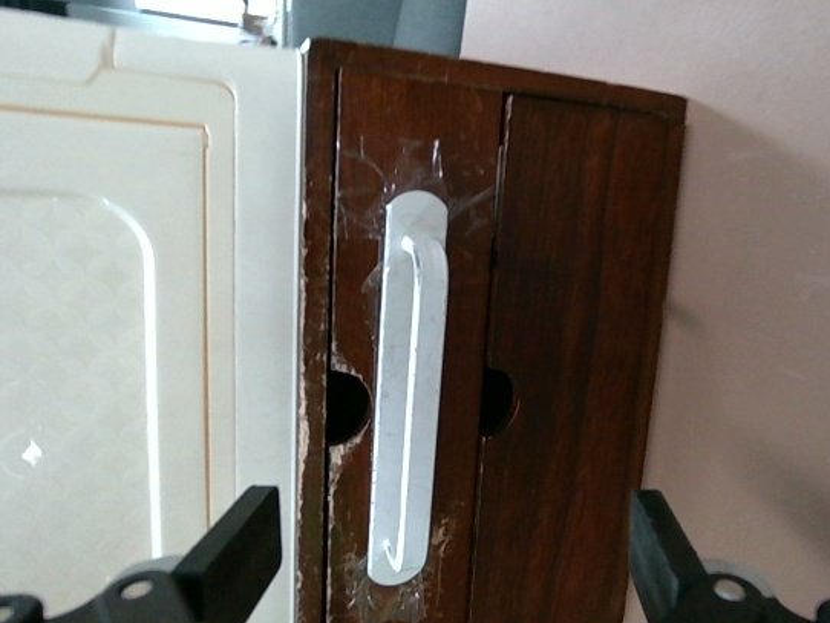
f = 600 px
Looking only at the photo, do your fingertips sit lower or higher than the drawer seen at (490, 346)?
Lower
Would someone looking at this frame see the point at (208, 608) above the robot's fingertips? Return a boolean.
False
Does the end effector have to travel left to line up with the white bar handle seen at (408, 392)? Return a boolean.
True
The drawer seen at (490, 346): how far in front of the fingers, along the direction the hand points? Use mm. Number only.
155
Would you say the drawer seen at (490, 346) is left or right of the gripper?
right
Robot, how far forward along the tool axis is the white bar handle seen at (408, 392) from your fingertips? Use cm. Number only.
10.7
